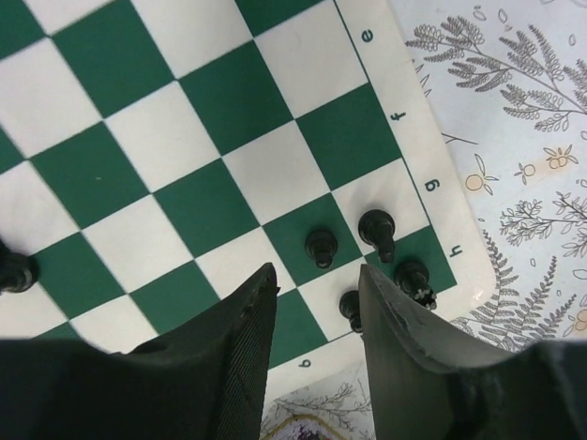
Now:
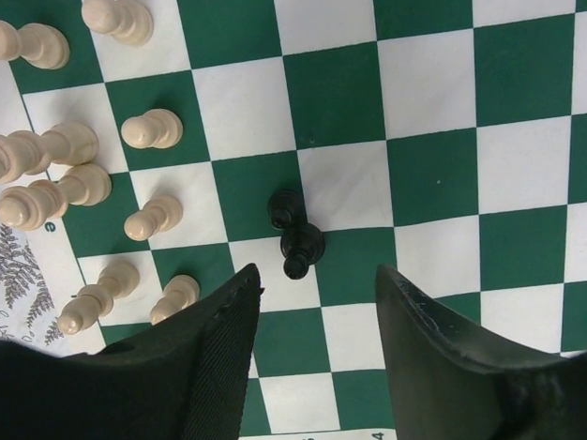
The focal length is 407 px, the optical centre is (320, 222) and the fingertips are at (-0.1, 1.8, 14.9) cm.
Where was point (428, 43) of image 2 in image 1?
[15, 63]
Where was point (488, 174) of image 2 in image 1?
[137, 156]
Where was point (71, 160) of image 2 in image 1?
out of view
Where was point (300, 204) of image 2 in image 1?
out of view
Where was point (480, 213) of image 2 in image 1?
[151, 191]
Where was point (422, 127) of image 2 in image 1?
[54, 136]
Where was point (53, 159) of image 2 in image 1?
out of view
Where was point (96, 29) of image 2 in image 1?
out of view
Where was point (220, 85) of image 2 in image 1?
out of view
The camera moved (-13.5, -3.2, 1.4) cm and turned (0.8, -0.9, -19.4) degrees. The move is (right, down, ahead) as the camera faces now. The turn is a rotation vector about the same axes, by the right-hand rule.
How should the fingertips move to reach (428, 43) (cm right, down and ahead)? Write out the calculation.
Same point in image 1: (15, 63)
Lens distortion: small
Without the rotation = (15, 63) rotated by (-0.8, 0.9, 19.4) degrees = (94, -18)
Parallax in x = 94 - 428 = -334 px
Pixels from centre = 94 - 320 = -226 px
Depth = (focal length * move right - pixels from centre * move ahead) / parallax = (407 * (-13.5) - (-226) * 1.4) / (-334) = (-5494.5 - (-316.4)) / (-334) = -5178.1 / (-334) = 15.5 cm
Right of the camera = (x - centre x) * depth / focal length = (428 - 320) * 15.5 / 407 = 4.1 cm
Down from the camera = (y - centre y) * depth / focal length = (43 - 222) * 15.5 / 407 = -6.8 cm
Offset = (right, down, depth) - fingertips = (4.1, -6.8, 15.5) - (-0.1, 1.8, 14.9) = (4.2, -8.6, 0.6) cm
Between the fingers? no
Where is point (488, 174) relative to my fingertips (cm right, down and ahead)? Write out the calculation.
Same point in image 1: (137, 156)
Lens distortion: small
Without the rotation = (137, 156) rotated by (-0.8, 0.9, 19.4) degrees = (176, 107)
Parallax in x = 176 - 488 = -312 px
Pixels from centre = 176 - 320 = -144 px
Depth = (focal length * move right - pixels from centre * move ahead) / parallax = (407 * (-13.5) - (-144) * 1.4) / (-312) = (-5494.5 - (-201.6)) / (-312) = -5292.9 / (-312) = 17.0 cm
Right of the camera = (x - centre x) * depth / focal length = (488 - 320) * 17.0 / 407 = 7.0 cm
Down from the camera = (y - centre y) * depth / focal length = (174 - 222) * 17.0 / 407 = -2.0 cm
Offset = (right, down, depth) - fingertips = (7.0, -2.0, 17.0) - (-0.1, 1.8, 14.9) = (7.1, -3.8, 2.1) cm
Between the fingers? no
